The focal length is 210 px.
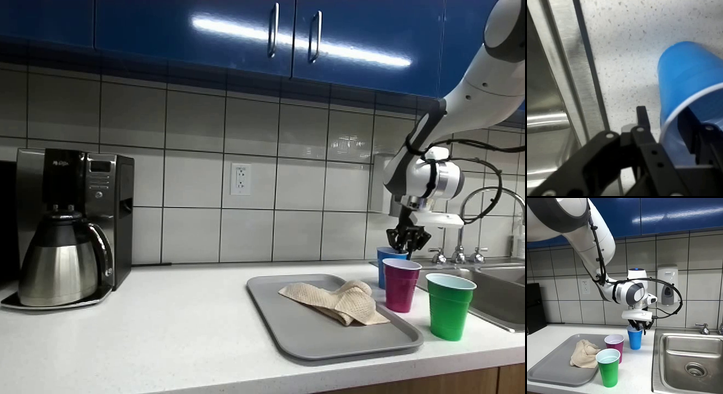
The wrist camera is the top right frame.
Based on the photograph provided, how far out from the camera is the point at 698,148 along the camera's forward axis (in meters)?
0.13

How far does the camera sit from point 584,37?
220 mm

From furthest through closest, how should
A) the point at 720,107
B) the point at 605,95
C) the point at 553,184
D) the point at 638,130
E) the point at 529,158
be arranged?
the point at 529,158
the point at 605,95
the point at 720,107
the point at 638,130
the point at 553,184

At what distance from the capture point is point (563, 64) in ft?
0.78

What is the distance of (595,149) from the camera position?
0.355ft

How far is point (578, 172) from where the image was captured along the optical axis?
93 mm

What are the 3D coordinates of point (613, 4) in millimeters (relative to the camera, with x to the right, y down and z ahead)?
(-12, -91, 206)

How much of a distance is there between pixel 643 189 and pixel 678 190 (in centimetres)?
1.7

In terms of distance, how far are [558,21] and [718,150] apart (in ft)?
0.61

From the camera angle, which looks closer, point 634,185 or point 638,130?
point 634,185

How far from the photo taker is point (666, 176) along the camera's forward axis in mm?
82

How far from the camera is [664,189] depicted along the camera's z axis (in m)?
0.07

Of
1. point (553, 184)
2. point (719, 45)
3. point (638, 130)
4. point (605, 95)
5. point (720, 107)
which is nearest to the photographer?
point (553, 184)

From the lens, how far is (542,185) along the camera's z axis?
0.09 m

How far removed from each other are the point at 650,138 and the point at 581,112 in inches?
6.82

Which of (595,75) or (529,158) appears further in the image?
(529,158)

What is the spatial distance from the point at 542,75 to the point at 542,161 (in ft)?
0.46

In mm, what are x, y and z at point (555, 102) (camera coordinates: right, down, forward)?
(-115, 8, 347)

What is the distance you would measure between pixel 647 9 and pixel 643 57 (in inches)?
2.00

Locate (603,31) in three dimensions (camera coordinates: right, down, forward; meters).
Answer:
(-0.022, -0.070, 0.220)

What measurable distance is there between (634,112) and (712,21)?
0.14 m

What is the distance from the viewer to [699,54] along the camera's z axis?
17.8 cm

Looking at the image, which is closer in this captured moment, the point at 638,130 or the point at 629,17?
the point at 638,130
